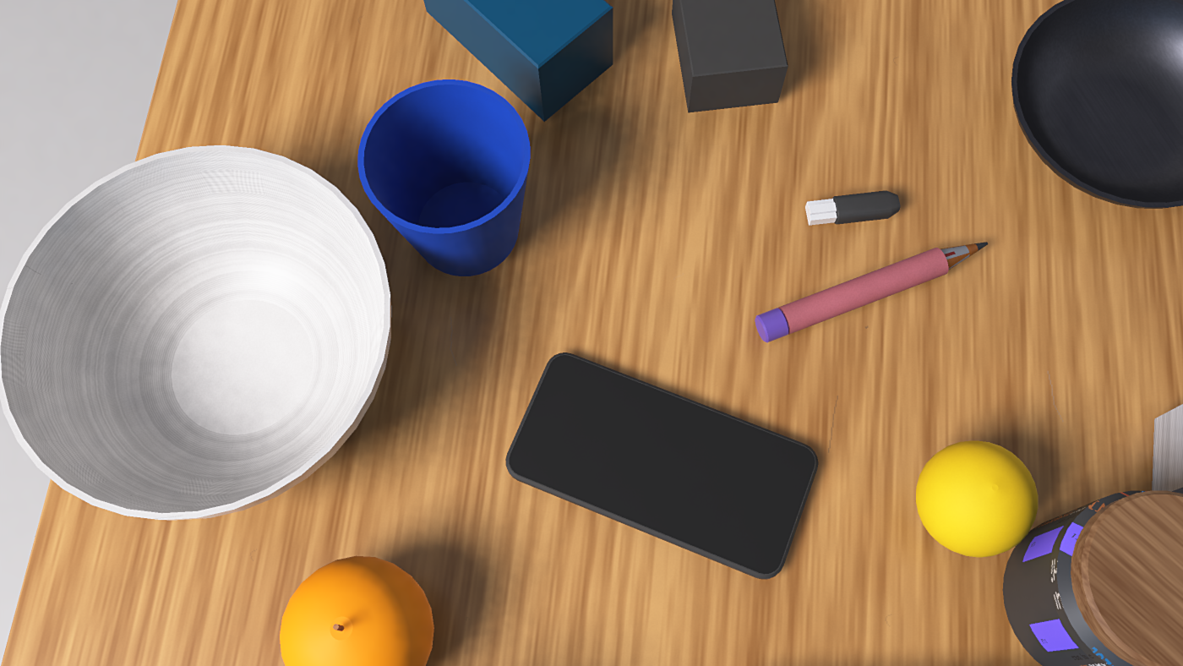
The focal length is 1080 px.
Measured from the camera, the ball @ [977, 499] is 0.50 m away.
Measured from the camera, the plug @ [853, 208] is 0.60 m away.
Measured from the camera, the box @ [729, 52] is 0.60 m away.
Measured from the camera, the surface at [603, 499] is 0.56 m away.
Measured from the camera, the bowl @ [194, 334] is 0.59 m away.
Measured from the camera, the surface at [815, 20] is 0.66 m away.
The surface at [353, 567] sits 0.50 m from the camera.
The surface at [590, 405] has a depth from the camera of 0.57 m.
